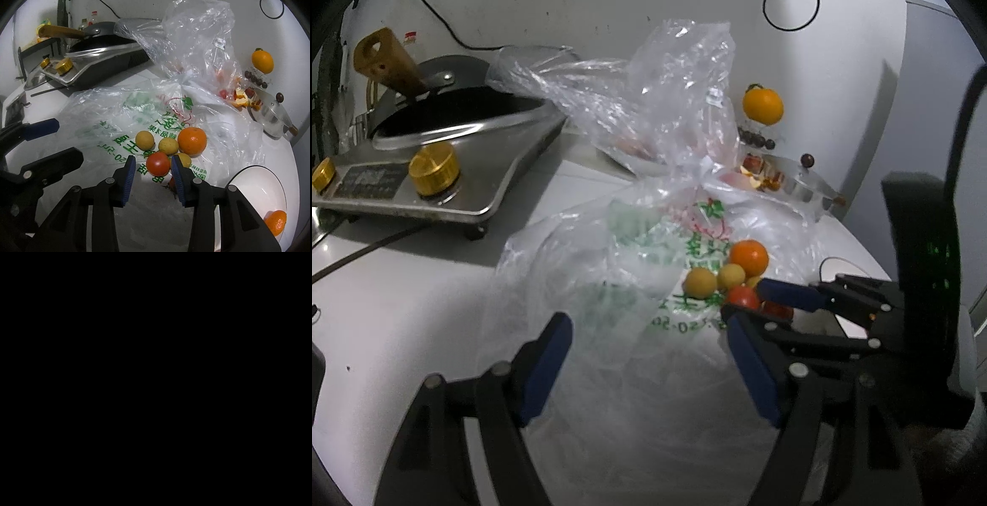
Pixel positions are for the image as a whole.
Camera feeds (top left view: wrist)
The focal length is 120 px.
**Question:** Planning a pinch grasp on the red tomato at (158,166): how wide is it? Round it.
**Answer:** 3 centimetres

**Question:** Camera distance of the red tomato at (158,166)?
A. 8 centimetres
B. 13 centimetres
C. 20 centimetres
**Answer:** B.

**Question:** Any idea how far the flat plastic bag at (120,120) is from the red tomato at (158,166)?
A. 10 centimetres
B. 18 centimetres
**Answer:** A.

